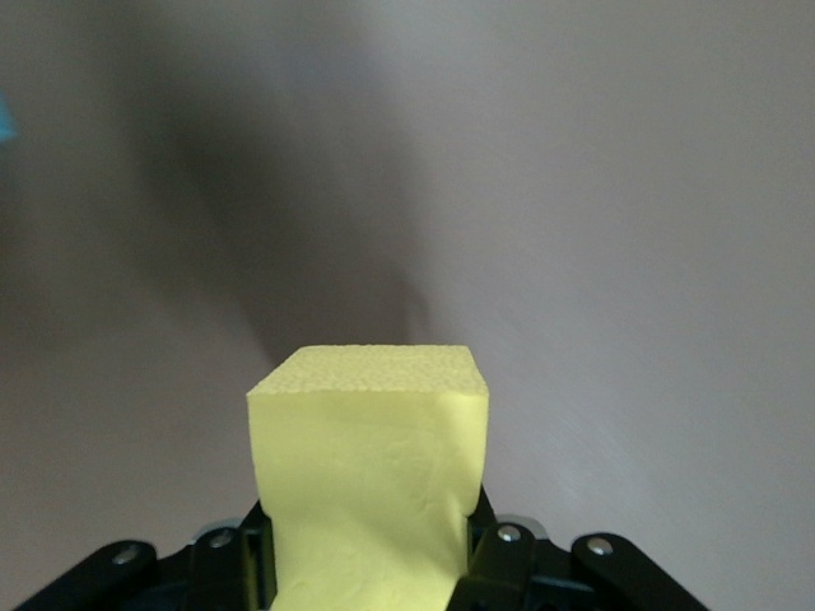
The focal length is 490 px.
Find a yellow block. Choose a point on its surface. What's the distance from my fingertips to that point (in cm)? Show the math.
Where the fingertips would meet: at (378, 486), depth ≈ 16.4 cm
Yellow block: at (369, 433), depth ≈ 11.9 cm
Forward = object depth - fingertip depth = 11.9 - 16.4 = -4.5 cm
Right of the fingertips ≈ 0.1 cm
Down from the fingertips ≈ -2.9 cm
Straight-line distance = √(forward² + right² + down²) = √((-4.5)² + 0.1² + (-2.9)²) = 5.4 cm
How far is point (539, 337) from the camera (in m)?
0.235
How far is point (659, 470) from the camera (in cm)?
23.9
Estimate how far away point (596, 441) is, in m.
0.239
